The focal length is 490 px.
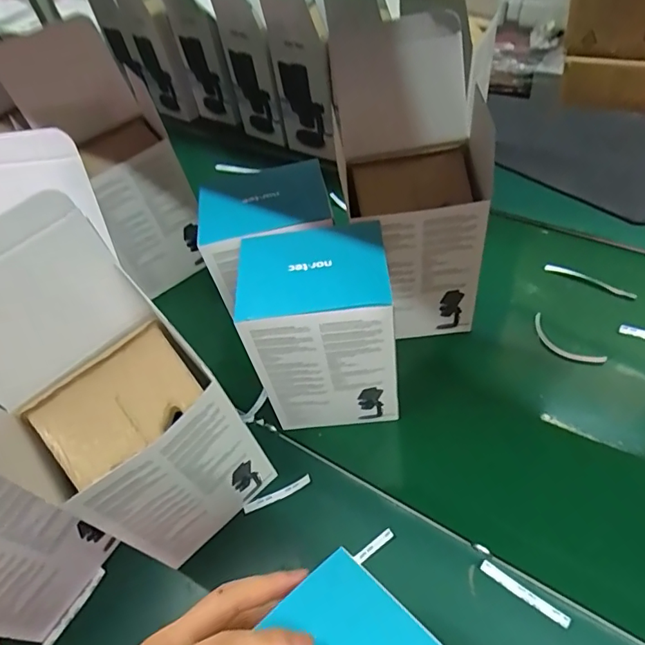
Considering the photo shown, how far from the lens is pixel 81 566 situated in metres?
0.528

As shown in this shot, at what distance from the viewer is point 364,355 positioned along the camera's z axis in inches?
19.86

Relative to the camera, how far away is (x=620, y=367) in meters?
1.469

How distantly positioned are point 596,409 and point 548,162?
3.182ft

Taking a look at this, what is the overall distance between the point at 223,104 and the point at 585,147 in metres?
0.756

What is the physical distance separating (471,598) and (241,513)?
26.2 cm

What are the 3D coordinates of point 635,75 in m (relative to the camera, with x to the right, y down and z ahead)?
(0.599, -0.473, 0.946)

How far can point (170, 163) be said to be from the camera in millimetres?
714

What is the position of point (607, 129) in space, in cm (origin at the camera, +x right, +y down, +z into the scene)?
(51.7, -35.1, 89.6)

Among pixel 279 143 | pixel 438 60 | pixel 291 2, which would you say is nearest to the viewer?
pixel 438 60

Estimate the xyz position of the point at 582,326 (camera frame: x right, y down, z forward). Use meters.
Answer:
(0.743, 0.010, 1.408)

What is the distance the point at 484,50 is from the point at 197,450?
69.7cm

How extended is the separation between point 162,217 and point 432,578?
1.979ft

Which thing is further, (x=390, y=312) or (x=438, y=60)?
(x=438, y=60)

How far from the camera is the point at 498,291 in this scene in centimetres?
135.2

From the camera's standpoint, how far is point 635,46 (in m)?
0.906

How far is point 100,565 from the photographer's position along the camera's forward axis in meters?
0.551

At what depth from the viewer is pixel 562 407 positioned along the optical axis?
1572mm

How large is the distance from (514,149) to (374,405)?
23.54 inches

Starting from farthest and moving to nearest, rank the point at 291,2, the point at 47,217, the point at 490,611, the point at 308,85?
1. the point at 308,85
2. the point at 291,2
3. the point at 490,611
4. the point at 47,217

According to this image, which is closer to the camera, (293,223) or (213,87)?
(293,223)

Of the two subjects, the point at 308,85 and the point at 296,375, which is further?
the point at 308,85

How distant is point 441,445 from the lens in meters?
0.762
